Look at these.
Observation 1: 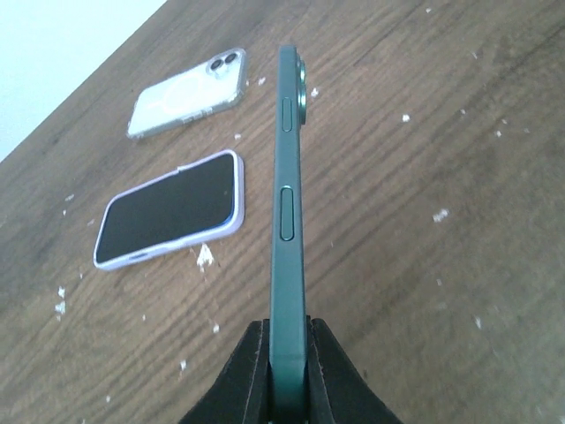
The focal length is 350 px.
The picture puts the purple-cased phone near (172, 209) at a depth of 285 millimeters.
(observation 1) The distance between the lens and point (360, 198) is 225 millimeters.
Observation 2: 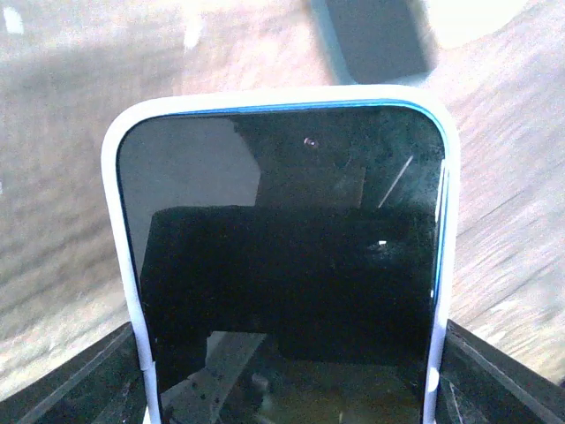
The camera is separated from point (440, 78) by 233 millimeters.
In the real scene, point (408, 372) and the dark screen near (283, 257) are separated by 40 millimeters, point to point.
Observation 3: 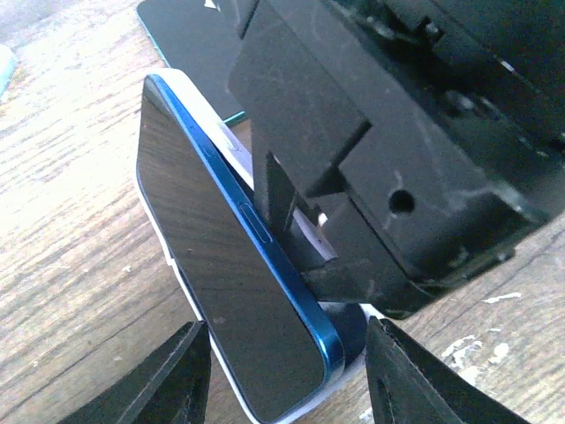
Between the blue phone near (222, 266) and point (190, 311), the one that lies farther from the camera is point (190, 311).
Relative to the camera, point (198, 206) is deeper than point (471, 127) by 96 millimeters.
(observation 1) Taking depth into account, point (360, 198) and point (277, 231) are 145 millimeters apart.
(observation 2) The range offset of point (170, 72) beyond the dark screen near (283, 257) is 97 millimeters.
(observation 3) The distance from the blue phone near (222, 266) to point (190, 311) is 53 millimeters.
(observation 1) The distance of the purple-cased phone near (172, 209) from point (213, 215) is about 46 millimeters.
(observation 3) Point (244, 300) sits 121 millimeters from the camera.
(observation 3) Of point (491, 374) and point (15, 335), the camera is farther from point (15, 335).
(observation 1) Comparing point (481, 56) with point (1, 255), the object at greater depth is point (1, 255).
